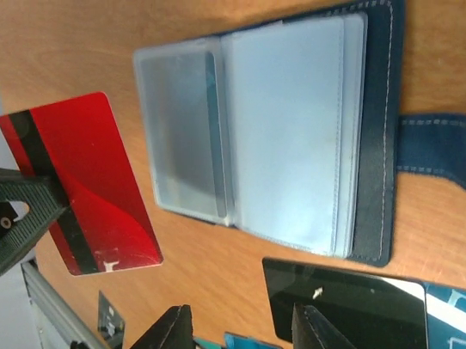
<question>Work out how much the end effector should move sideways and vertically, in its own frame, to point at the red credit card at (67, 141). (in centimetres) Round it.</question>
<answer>8 to the left; 3 up</answer>
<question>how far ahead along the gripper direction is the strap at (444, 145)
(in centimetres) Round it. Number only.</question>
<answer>4</answer>
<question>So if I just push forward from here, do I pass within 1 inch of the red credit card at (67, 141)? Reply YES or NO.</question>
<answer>NO</answer>
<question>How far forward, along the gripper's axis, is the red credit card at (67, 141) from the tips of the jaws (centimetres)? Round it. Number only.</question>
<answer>7</answer>
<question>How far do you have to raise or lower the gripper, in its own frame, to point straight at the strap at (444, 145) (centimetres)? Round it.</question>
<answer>4 up</answer>
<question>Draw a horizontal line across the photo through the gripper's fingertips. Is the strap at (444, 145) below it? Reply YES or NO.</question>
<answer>NO</answer>
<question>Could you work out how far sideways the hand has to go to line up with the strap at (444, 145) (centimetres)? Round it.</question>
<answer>7 to the right</answer>
